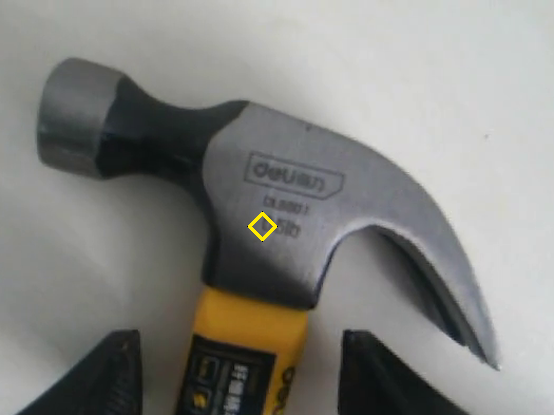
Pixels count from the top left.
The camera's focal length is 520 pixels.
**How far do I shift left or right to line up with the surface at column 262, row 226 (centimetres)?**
For the surface at column 262, row 226: 0.3 cm right.

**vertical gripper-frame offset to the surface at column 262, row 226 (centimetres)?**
I'd say 3.6 cm up.

